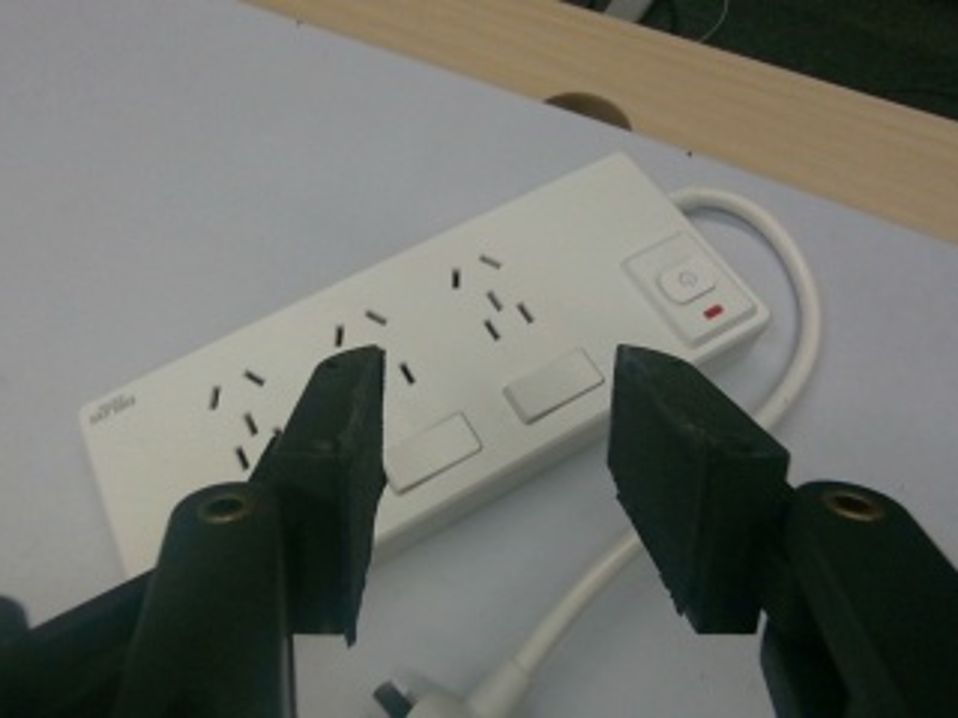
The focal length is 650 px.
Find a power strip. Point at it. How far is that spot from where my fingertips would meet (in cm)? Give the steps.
Where the fingertips would meet: at (490, 396), depth ≈ 11.2 cm
Power strip: at (498, 309), depth ≈ 21.9 cm
Ahead = object depth − fingertip depth = 21.9 − 11.2 = 10.7 cm
Right of the fingertips ≈ 1.1 cm
Down from the fingertips ≈ -2.3 cm
Distance = √(ahead² + right² + down²) = √(10.7² + 1.1² + (-2.3)²) = 11.0 cm
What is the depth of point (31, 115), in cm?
30.5
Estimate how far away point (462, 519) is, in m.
0.210
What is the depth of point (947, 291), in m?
0.243
